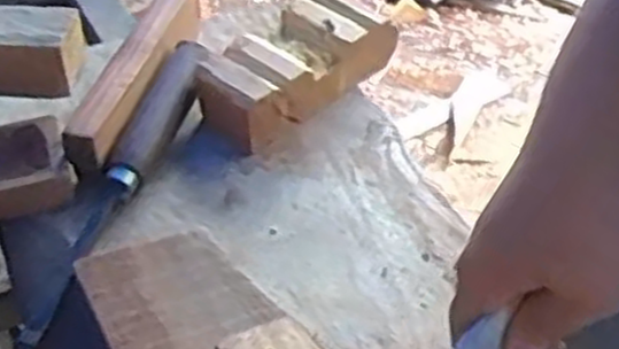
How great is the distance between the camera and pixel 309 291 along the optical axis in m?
0.54

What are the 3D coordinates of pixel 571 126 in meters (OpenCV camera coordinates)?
(0.101, -0.018, 0.350)

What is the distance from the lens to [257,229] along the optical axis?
57.8cm

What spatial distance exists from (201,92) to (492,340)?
33.0 cm

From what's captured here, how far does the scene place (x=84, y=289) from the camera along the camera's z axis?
519 mm

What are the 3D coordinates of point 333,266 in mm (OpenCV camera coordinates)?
(15, 57, 556)

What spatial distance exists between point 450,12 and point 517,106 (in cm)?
32.8

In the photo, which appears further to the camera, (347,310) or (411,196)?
(411,196)

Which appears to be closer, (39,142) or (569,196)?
(569,196)

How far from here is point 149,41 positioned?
2.104 ft

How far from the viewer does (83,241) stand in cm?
55.5

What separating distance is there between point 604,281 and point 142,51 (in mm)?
393

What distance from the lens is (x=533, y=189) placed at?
0.35 metres

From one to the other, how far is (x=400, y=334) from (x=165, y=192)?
0.18m

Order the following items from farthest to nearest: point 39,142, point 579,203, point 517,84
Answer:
point 517,84 > point 39,142 > point 579,203

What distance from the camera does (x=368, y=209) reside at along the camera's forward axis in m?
0.59

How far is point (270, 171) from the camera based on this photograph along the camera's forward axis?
0.61 meters

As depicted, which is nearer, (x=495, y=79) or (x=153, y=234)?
(x=153, y=234)

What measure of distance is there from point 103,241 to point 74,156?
0.07 meters

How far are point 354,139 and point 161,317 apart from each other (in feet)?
0.68

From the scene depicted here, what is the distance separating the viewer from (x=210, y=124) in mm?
651

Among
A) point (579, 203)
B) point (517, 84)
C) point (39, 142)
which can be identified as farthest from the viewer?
point (517, 84)

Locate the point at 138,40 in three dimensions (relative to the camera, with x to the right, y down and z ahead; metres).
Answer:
(-0.124, -0.097, 0.639)
